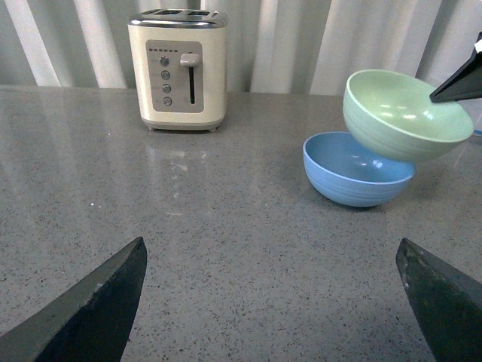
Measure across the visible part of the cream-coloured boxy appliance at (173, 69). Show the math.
Physical size ≈ 14.6 cm
Edges: (134, 69), (225, 70)
Size in pixels = √((225 − 134)² + (70 − 69)²) = 91 px
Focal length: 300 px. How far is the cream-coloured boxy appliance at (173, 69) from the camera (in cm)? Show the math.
Depth = focal length × physical size / size in pixels = 300 × 14.6 / 91 = 48.1 cm
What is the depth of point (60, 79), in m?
0.757
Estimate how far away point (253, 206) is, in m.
0.366
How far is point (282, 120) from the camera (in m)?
0.617
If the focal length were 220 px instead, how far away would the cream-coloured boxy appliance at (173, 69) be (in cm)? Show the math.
Depth = focal length × physical size / size in pixels = 220 × 14.6 / 91 = 35.3 cm
